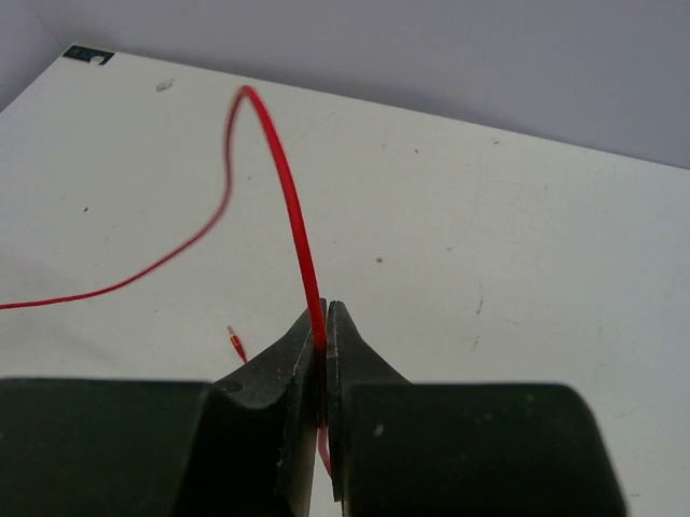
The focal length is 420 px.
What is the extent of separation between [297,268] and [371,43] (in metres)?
0.280

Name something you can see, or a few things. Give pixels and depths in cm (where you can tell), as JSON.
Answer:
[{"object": "plug", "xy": [234, 343], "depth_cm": 42.9}, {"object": "cord", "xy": [289, 194]}, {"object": "table", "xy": [518, 215], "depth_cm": 44.5}]

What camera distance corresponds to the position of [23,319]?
0.489 meters

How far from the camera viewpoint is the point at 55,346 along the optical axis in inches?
18.28

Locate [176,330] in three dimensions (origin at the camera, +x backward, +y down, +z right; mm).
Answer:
(-449, 70, -180)

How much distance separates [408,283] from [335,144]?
0.216 meters

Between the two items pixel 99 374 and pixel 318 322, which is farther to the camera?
pixel 99 374

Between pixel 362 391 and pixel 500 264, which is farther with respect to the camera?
pixel 500 264

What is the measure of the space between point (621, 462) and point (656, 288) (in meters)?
0.162

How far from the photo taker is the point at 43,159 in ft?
2.045

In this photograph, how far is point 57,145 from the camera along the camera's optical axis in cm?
63.3

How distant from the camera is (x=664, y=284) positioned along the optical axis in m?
0.385

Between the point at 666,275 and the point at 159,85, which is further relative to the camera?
the point at 159,85

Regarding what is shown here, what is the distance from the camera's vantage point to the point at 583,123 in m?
0.455

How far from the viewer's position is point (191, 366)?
1.397ft

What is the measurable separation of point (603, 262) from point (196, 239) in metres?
0.439

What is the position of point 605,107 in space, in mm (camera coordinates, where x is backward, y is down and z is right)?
(-428, -162, 267)

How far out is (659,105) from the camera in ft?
1.324
